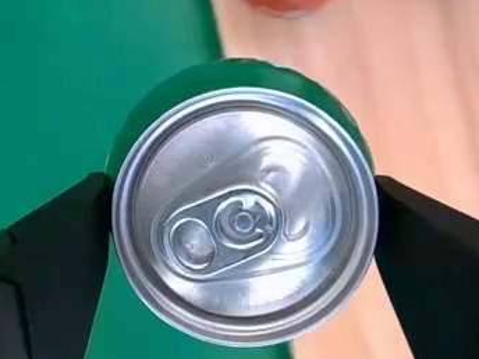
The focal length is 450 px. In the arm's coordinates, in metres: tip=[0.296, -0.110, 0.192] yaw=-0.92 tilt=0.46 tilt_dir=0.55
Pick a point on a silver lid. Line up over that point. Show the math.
Silver lid: at (242, 217)
Where the gripper would land: (245, 195)
Gap right in the image ≈ -0.002 m
Gap up in the image ≈ -0.004 m
Image right, in the arm's axes = (cos(yaw), sin(yaw)) = (cos(-0.92), sin(-0.92)) = (0.606, -0.796)
Image up, in the arm's axes = (-sin(yaw), cos(yaw)) = (0.796, 0.606)
Move = gap right × image right + gap up × image up = -0.002 × (0.606, -0.796) + (-0.004) × (0.796, 0.606) = (-0.004, -0.001) m
Target = tip + move = (0.296, -0.110) + (-0.004, -0.001) = (0.292, -0.111) m
Length of the move = √((-0.004)² + (-0.001)²) = 0.004 m
Lined up before the move (within 0.02 m)? 0.004 < 0.02, so yes
